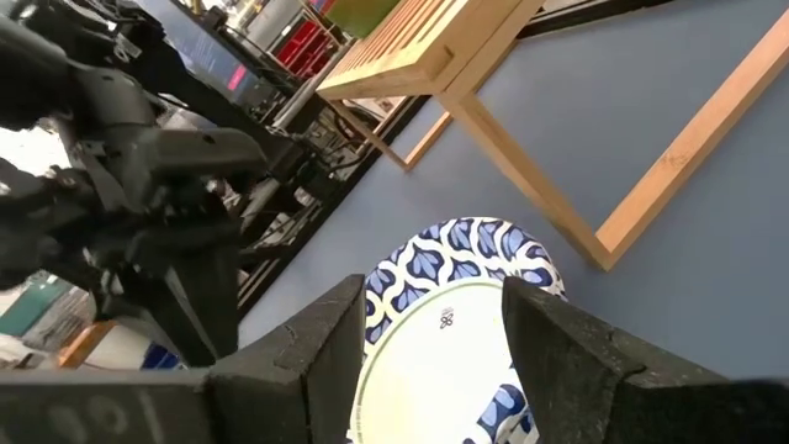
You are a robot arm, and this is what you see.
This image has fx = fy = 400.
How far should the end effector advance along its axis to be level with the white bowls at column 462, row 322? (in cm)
Still 13.1 cm.
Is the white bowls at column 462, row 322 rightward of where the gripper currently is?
yes
